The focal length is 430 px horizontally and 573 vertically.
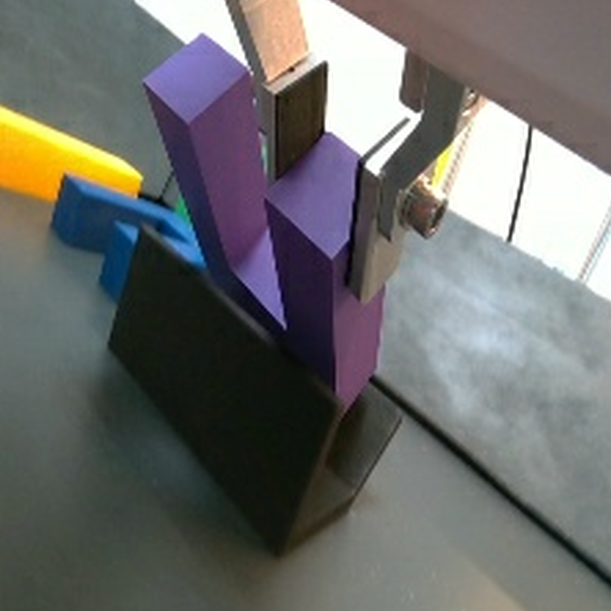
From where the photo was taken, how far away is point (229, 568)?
13.8cm

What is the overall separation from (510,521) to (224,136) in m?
0.266

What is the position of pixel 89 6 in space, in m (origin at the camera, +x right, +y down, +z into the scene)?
(-0.243, -0.252, 0.487)

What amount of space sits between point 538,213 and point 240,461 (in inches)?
19.46

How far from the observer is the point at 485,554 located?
9.28 inches

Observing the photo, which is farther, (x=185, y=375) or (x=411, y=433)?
(x=411, y=433)

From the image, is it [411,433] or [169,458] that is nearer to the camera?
[169,458]

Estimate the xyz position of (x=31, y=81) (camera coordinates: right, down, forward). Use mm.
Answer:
(-266, -163, 417)

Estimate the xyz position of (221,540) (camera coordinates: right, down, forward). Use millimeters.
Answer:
(-29, 61, 146)

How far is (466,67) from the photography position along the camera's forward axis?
7.0 cm

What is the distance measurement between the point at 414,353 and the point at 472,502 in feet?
0.413

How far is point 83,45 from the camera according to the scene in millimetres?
474

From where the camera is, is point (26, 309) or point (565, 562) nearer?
point (26, 309)

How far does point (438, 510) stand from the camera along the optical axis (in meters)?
0.251

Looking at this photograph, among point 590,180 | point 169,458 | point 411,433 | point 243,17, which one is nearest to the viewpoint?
point 243,17

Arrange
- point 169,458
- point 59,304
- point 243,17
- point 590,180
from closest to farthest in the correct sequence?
point 243,17 < point 169,458 < point 59,304 < point 590,180

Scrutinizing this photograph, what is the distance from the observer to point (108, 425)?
16.5 cm

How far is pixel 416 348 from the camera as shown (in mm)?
396

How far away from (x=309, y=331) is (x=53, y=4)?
0.458 m

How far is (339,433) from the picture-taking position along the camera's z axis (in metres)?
0.216

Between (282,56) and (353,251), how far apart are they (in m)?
0.048

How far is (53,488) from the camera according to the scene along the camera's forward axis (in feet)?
0.420

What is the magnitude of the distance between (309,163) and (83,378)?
118mm
